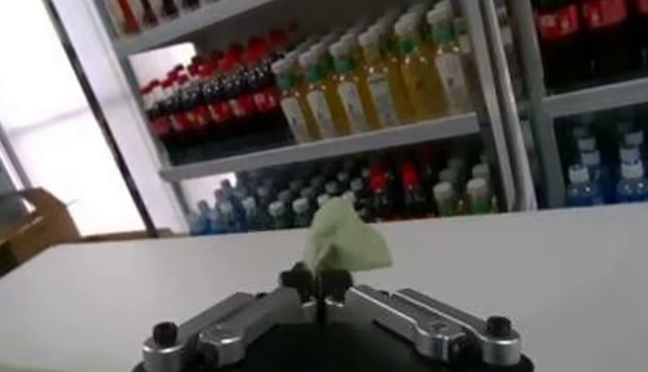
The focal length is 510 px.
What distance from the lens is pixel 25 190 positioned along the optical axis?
287.1 cm

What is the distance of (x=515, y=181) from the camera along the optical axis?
887mm

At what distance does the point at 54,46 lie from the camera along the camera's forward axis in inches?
93.26

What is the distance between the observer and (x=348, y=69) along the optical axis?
1.051 m

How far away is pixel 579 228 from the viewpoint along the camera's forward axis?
0.398 meters

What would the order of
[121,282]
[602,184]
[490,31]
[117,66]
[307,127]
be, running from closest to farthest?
[121,282]
[490,31]
[602,184]
[307,127]
[117,66]

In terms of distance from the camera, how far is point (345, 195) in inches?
46.73

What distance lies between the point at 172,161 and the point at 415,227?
1.051m

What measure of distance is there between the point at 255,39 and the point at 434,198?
0.664m

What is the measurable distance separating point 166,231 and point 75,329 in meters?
2.003

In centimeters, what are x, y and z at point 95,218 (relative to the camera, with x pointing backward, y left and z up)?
(-281.6, 129.1, -18.1)

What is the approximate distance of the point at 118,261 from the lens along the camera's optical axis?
0.666 m

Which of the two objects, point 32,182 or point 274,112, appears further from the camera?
point 32,182

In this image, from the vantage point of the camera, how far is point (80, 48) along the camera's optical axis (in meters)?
2.241

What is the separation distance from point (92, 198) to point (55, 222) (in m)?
0.255

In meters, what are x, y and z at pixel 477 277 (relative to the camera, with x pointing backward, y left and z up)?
(-0.387, -0.114, -0.068)

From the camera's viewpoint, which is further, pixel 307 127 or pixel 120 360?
pixel 307 127

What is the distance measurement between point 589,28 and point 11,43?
2.650m

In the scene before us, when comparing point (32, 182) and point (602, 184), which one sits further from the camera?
point (32, 182)

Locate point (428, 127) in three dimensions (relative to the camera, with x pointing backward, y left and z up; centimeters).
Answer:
(-98.8, -20.0, 11.3)

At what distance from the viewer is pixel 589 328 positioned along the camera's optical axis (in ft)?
1.014

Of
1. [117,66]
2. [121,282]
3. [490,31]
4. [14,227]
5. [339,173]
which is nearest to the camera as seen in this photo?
[121,282]

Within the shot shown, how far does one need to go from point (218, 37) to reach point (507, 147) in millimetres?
999
